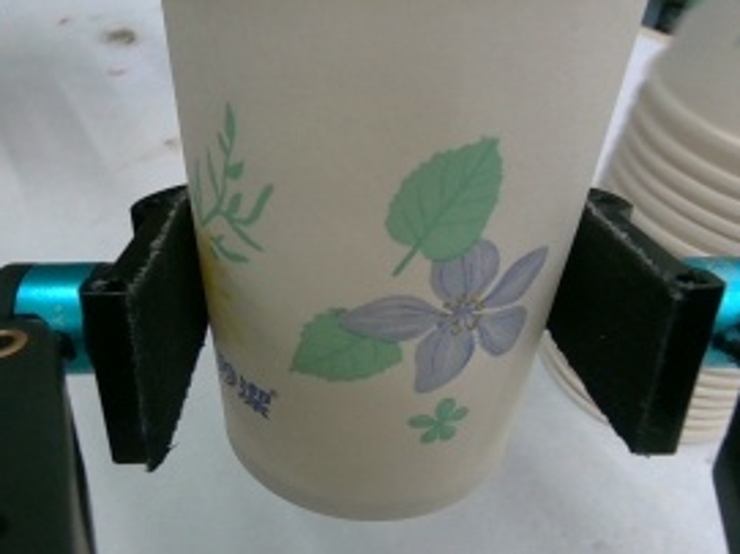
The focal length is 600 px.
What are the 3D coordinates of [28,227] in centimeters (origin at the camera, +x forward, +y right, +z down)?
(24.0, -14.5, -2.1)

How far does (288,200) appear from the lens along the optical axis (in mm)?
71

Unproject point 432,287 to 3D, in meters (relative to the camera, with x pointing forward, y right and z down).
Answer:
(0.077, 0.008, 0.001)

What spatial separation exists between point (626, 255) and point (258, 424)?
0.060m

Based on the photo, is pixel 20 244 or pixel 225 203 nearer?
pixel 225 203

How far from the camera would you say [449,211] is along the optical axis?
71 millimetres

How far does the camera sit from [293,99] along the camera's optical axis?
2.52 inches

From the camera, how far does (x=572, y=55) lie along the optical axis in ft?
0.213

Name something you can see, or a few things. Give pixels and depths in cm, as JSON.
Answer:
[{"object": "held cup", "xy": [391, 206], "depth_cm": 7.0}]

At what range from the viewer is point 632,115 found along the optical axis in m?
0.164

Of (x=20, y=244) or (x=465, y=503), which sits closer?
(x=465, y=503)

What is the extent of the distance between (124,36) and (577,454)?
0.371 meters

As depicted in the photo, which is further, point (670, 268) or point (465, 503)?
point (465, 503)

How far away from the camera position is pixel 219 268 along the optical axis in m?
0.085

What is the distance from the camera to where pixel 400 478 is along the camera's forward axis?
0.095m

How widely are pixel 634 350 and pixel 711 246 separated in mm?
84

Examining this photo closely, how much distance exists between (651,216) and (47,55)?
362 millimetres

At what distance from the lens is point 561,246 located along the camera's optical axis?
0.281 feet
